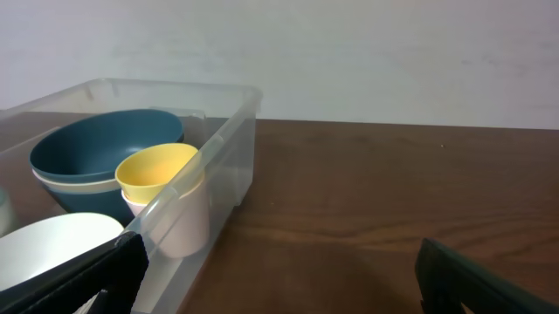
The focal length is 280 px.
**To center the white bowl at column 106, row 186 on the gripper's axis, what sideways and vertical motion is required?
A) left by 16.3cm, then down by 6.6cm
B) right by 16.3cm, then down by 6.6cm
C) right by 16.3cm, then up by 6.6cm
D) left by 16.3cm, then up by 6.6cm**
A

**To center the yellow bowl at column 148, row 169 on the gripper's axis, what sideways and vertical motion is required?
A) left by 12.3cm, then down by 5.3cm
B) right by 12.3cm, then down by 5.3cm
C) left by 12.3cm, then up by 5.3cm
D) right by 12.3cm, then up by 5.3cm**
A

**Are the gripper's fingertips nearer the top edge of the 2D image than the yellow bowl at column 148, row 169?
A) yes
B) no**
B

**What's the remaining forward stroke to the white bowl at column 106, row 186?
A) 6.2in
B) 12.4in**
A

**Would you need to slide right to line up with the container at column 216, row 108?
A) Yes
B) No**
B

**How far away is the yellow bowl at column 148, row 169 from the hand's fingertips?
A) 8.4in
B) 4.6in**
A

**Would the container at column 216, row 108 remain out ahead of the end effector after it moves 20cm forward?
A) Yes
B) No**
A

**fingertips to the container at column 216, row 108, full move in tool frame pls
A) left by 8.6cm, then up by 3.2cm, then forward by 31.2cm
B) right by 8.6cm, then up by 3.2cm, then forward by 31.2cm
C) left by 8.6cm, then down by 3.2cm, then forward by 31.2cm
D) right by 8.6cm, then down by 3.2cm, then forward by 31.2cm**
C

